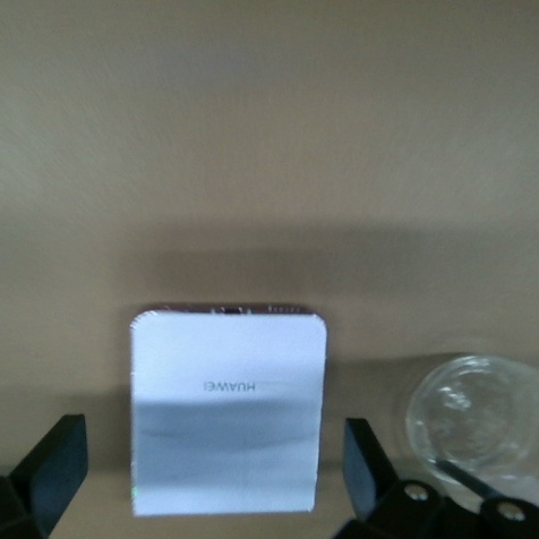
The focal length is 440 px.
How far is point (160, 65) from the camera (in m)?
0.175
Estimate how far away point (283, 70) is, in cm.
18.0
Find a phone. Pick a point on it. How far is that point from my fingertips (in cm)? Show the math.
Where the fingertips would meet: at (219, 428), depth ≈ 16.4 cm
Phone: at (227, 377), depth ≈ 18.0 cm
Ahead = object depth - fingertip depth = 18.0 - 16.4 = 1.6 cm
Right of the fingertips ≈ 0.2 cm
Down from the fingertips ≈ -1.5 cm
Total distance = √(ahead² + right² + down²) = √(1.6² + 0.2² + (-1.5)²) = 2.2 cm
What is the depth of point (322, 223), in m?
0.188
